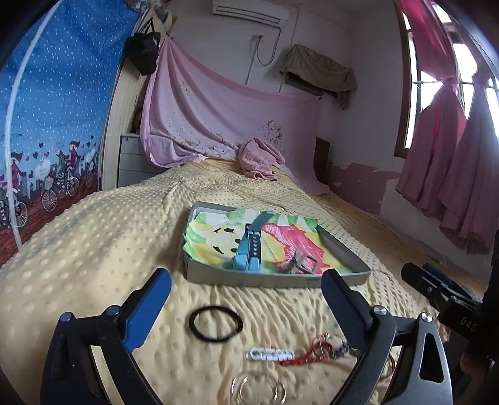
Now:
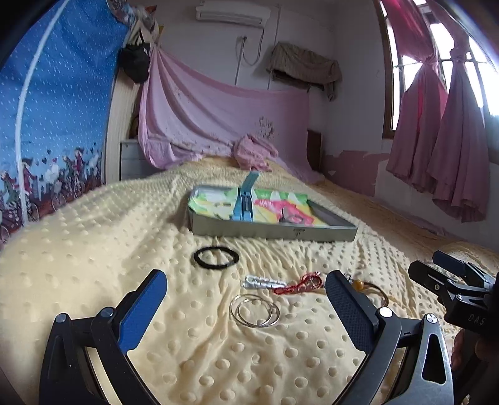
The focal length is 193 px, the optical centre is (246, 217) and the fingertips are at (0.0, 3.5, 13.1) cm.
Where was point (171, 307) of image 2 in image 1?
[165, 394]
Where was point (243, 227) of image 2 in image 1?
[248, 278]
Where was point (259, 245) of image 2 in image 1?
[266, 301]
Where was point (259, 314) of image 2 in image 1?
[263, 393]
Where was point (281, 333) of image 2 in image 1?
out of view
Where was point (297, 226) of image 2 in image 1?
[310, 275]
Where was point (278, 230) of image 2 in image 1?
[287, 280]
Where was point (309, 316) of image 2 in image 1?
[316, 397]
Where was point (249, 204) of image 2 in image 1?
[257, 246]
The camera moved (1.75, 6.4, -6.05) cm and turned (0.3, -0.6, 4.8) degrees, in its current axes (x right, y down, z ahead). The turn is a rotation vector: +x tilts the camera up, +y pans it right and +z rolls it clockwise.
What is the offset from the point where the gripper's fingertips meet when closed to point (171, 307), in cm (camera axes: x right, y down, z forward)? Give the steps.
In image 1: (165, 394)
Lens distortion: too large to triangulate
Depth ≈ 15.2 cm
Right of the camera ≈ -6.9 cm
Down from the camera ≈ 8.2 cm
Offset = (right, down, depth) − fingertips = (-6.9, 8.2, 15.2) − (0.0, 3.5, 13.1) = (-6.9, 4.7, 2.1) cm
Between the fingers? no
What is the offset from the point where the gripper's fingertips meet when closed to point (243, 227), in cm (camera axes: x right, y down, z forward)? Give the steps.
In image 1: (248, 278)
Lens distortion: small
Corrected for the turn = (248, 278) rotated by (-0.3, 0.6, -4.8) degrees = (255, 279)
Parallax in y = 279 − 227 = 52 px
Pixels from centre = 279 − 217 = 62 px
Depth = (focal length × move down − pixels from centre × move ahead) / parallax = (193 × 6.4 − 62 × (-6.05)) / 52 = (1235.2 − (-375.1)) / 52 = 1610.3 / 52 = 31.0 cm
Right of the camera = (x − centre x) × depth / focal length = (243 − 246) × 31.0 / 193 = -0.5 cm
Down from the camera = (y − centre y) × depth / focal length = (227 − 217) × 31.0 / 193 = 1.6 cm
Offset = (right, down, depth) − fingertips = (-0.5, 1.6, 31.0) − (0.0, 3.5, 13.1) = (-0.5, -1.9, 17.9) cm
Between the fingers? no
